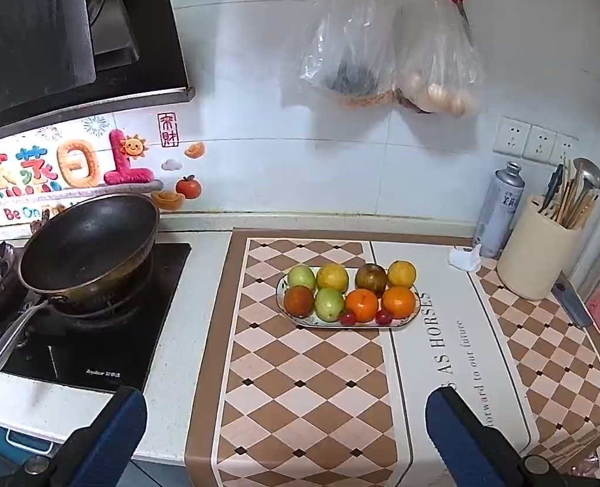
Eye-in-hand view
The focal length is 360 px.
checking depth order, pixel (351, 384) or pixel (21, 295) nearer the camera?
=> pixel (351, 384)
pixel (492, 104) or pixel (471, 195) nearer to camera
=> pixel (492, 104)
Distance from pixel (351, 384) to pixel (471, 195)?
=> 579 mm
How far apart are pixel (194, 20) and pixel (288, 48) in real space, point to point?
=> 196 mm
